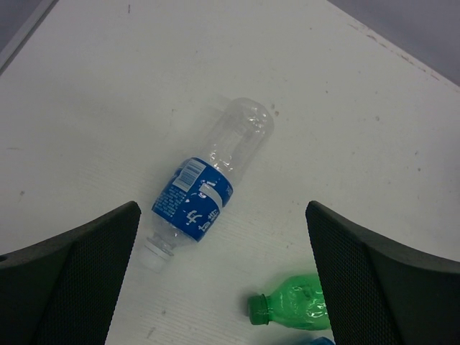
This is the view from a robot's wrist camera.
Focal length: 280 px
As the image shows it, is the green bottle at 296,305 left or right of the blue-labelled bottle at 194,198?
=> Right
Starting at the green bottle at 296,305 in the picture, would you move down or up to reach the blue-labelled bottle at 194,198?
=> Up
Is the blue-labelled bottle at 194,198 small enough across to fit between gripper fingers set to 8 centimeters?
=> Yes
